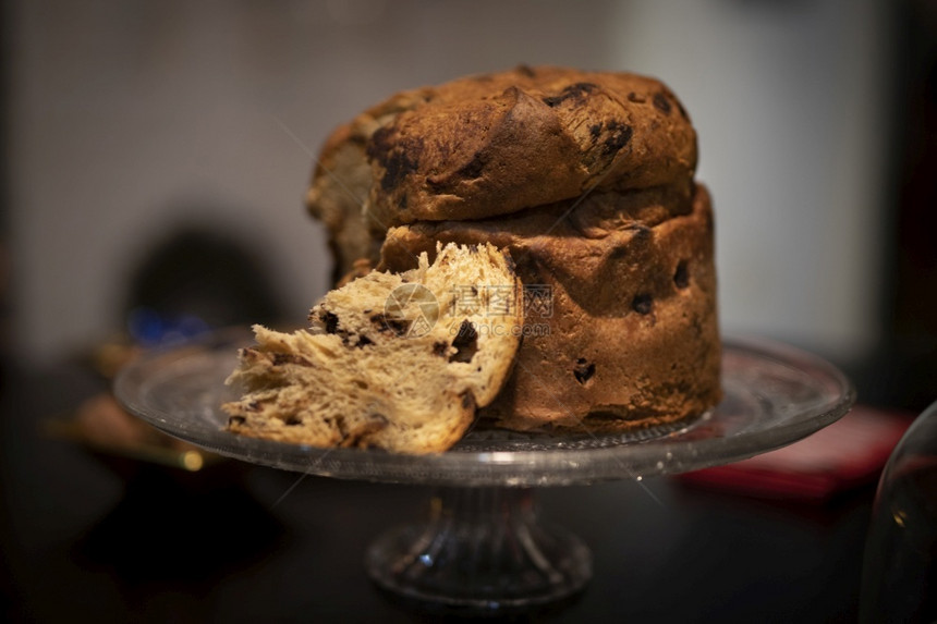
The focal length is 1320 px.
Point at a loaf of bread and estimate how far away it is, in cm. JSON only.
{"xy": [557, 230], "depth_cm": 51.9}
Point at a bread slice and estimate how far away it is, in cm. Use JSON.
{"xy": [387, 357], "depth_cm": 47.8}
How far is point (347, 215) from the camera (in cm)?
58.2
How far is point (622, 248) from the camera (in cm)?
52.3
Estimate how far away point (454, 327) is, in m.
0.481
